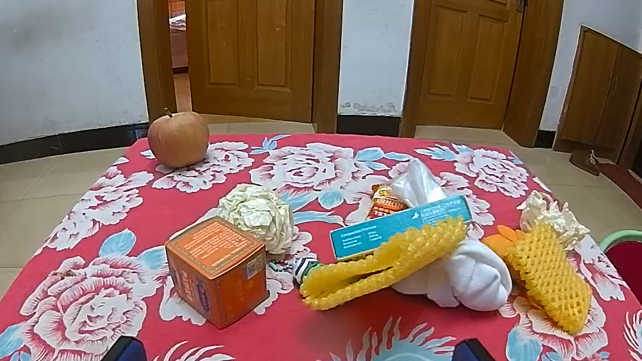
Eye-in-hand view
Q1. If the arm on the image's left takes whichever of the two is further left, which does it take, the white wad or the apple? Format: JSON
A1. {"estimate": "the apple"}

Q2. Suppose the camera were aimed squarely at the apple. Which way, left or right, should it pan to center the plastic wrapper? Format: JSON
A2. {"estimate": "right"}

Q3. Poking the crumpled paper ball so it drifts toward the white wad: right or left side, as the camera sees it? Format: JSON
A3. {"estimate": "left"}

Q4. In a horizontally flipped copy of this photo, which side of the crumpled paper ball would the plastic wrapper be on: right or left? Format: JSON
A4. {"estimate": "left"}

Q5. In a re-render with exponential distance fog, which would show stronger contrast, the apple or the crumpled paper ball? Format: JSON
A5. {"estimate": "the crumpled paper ball"}

